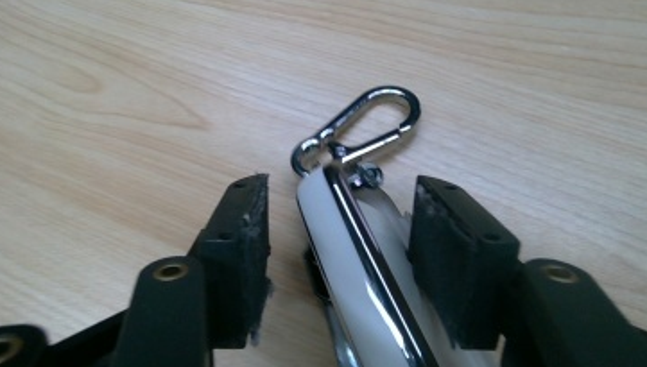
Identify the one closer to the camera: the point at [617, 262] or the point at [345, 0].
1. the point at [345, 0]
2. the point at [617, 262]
2. the point at [617, 262]
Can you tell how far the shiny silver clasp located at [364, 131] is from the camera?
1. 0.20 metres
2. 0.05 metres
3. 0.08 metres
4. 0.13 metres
4. 0.13 metres
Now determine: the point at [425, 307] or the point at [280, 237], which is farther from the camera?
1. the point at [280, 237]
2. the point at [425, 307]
1. the point at [280, 237]
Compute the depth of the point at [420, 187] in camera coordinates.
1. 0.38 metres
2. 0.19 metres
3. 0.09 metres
3. 0.09 metres
